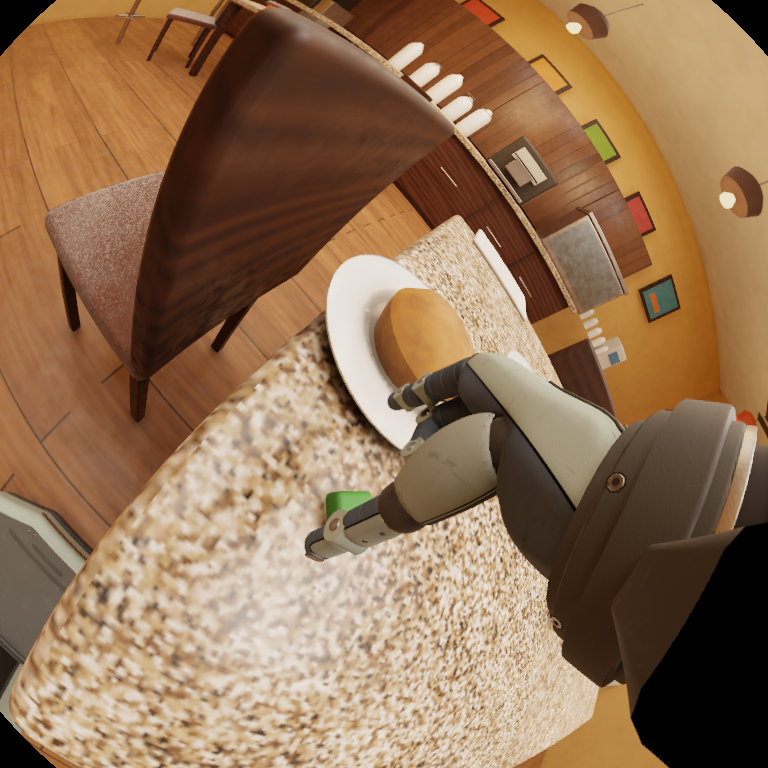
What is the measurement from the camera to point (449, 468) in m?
0.078

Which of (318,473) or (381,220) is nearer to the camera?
(318,473)

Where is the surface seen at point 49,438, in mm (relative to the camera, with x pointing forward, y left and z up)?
(438, 880, -143)

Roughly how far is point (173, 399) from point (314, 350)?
80.7 centimetres

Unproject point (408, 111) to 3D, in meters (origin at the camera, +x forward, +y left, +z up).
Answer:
(0.215, -0.024, 0.270)

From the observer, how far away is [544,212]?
10.369ft

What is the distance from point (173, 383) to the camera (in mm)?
775

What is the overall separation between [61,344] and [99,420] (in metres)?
0.269

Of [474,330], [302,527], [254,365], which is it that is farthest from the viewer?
[254,365]

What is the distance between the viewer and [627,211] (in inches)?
102.68

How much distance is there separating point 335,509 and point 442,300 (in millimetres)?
194

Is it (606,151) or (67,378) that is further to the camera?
(606,151)

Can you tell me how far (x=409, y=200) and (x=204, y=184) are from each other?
317.4cm

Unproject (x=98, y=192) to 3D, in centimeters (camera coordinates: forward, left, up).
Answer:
(33.4, 58.8, 39.4)

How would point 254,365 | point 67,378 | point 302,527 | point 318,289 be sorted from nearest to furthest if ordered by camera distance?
point 302,527 < point 67,378 < point 254,365 < point 318,289

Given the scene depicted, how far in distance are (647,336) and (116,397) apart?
19.171 ft

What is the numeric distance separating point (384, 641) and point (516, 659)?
261 millimetres

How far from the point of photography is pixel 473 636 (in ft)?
0.705

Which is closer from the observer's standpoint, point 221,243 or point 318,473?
point 318,473

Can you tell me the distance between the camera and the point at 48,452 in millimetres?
426

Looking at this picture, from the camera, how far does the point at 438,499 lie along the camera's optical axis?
8.0cm

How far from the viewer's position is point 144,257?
7.55 inches

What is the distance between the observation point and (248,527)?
0.134 metres
